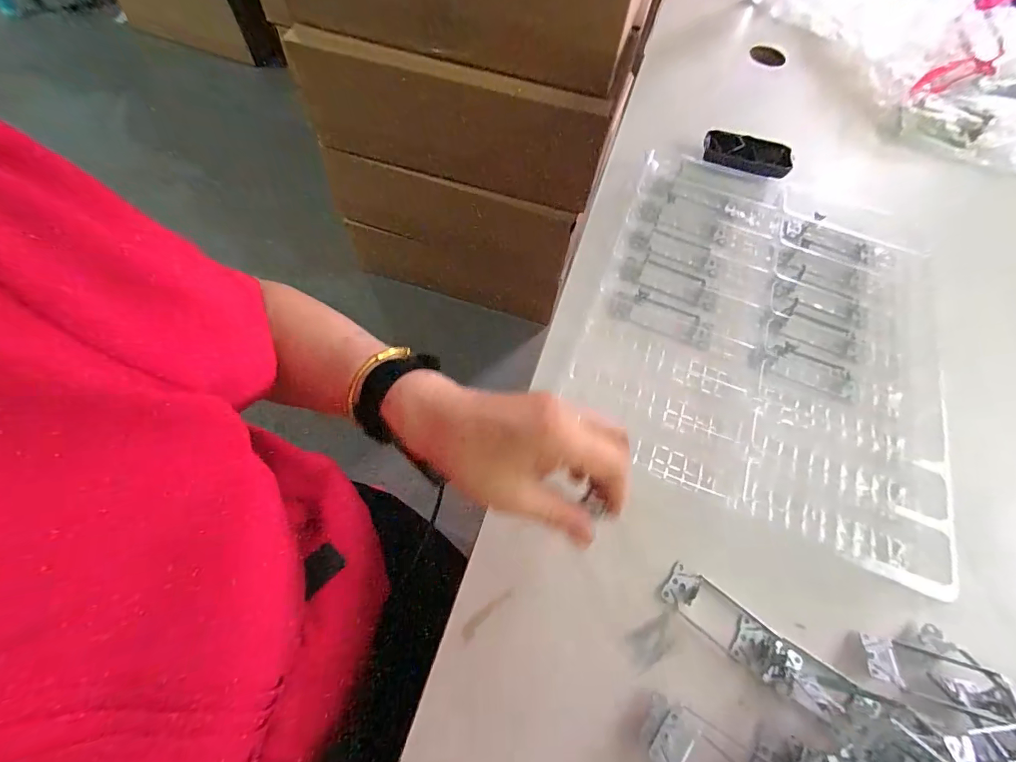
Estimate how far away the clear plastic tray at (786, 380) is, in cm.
44.7
